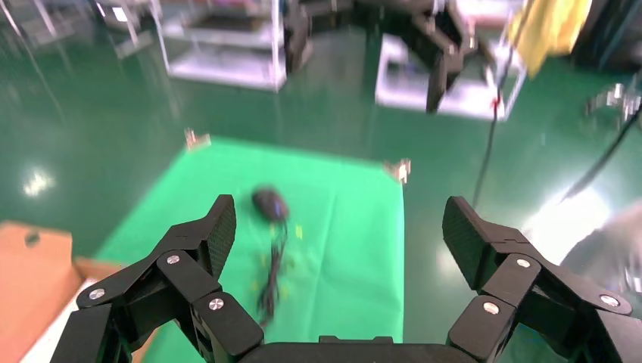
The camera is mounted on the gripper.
> Which is farther from the spot the photo was taken from, the mouse at pixel <268, 203> or the surface at <242, 286>?
the mouse at pixel <268, 203>
> What's the depth of the surface at <129, 279> in this frame? (Unit: mm) Roughly is fine.
99mm
